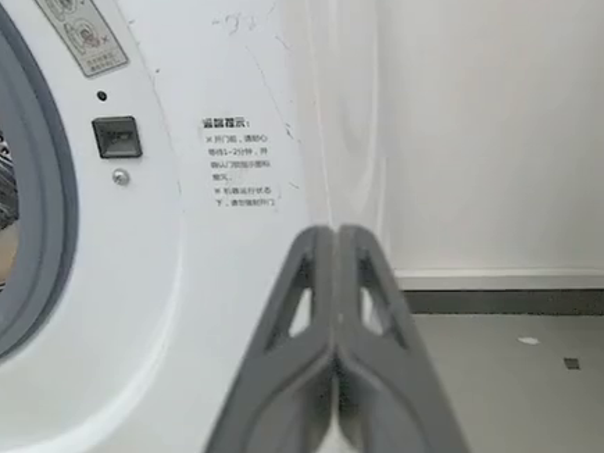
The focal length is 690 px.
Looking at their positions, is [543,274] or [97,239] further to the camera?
[543,274]

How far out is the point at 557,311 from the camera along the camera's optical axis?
0.926 meters

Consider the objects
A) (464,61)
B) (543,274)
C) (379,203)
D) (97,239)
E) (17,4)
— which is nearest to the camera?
(17,4)

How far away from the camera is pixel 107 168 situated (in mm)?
362

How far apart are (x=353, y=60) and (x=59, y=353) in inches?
11.45

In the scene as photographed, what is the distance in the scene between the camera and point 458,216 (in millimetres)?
895

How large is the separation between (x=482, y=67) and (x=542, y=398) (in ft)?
1.307

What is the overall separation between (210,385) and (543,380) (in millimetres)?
569

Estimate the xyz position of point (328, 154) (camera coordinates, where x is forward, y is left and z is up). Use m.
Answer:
(0.366, -0.014, 0.039)

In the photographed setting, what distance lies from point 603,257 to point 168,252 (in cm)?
67.9

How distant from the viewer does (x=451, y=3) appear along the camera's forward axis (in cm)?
76.2

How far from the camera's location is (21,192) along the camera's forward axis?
0.375 m

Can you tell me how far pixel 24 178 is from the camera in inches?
14.43

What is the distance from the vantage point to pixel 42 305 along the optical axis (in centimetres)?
41.5

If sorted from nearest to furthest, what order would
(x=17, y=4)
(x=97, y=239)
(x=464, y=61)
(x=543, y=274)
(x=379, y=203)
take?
(x=17, y=4) < (x=97, y=239) < (x=379, y=203) < (x=464, y=61) < (x=543, y=274)

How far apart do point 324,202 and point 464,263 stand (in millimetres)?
624

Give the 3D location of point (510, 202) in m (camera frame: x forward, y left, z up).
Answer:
(0.869, -0.268, 0.032)

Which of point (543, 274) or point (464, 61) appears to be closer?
point (464, 61)

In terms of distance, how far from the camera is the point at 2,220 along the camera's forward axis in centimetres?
71.9

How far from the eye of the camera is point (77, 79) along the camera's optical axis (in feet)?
1.119

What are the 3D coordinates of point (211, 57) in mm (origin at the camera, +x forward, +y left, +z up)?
(302, 40, 75)

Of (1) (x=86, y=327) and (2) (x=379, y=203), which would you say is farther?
(2) (x=379, y=203)

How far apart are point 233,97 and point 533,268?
0.700 m
